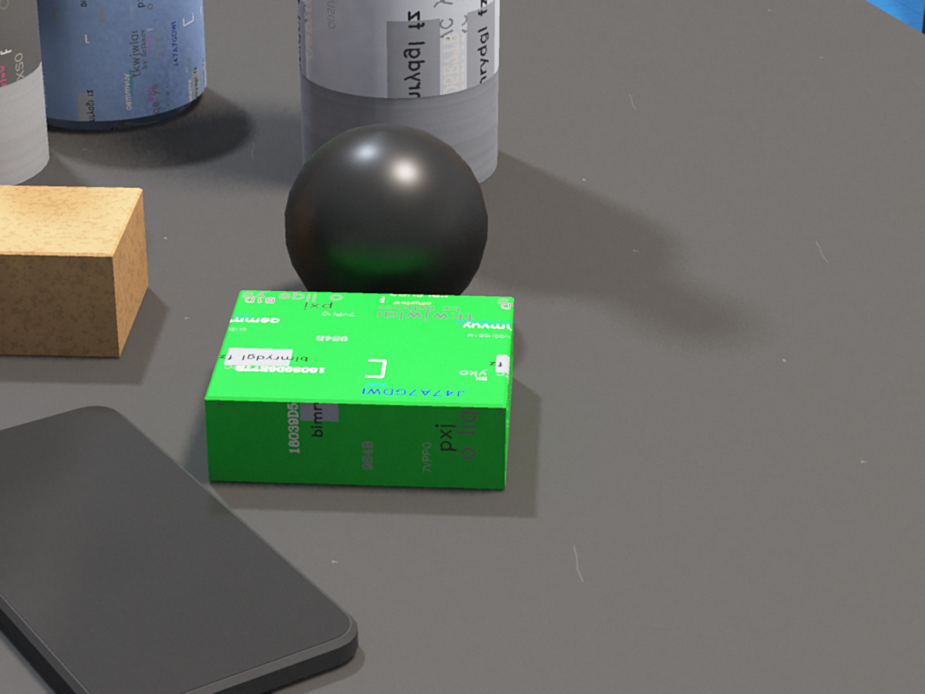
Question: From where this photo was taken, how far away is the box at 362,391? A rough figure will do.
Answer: Approx. 649 millimeters

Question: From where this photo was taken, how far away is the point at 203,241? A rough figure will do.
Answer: Approx. 814 millimeters

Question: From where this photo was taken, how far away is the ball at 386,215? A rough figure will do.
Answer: Approx. 710 millimeters

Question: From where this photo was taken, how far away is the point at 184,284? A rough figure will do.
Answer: Approx. 782 millimeters

